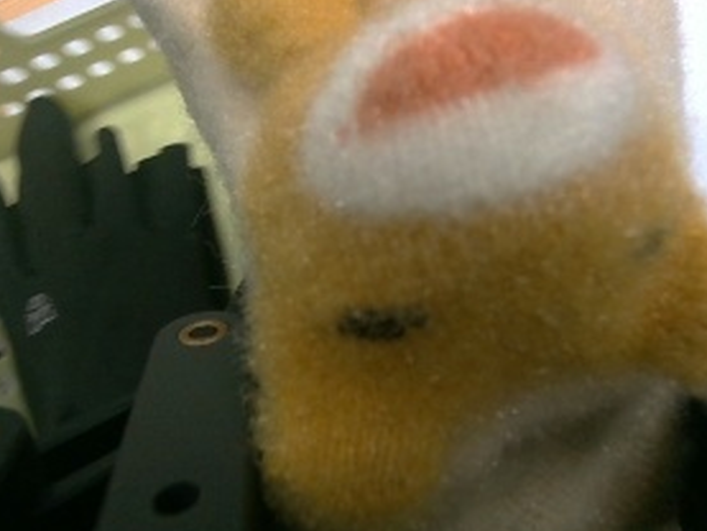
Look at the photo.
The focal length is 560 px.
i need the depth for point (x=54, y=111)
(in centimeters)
around 25.3 centimeters
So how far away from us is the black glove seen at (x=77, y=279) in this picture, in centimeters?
around 22.3 centimeters
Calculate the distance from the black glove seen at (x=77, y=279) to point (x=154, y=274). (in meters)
around 0.031 meters
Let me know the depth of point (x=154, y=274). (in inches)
around 8.6 inches
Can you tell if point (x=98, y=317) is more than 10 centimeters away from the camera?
yes
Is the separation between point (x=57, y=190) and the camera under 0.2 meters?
no
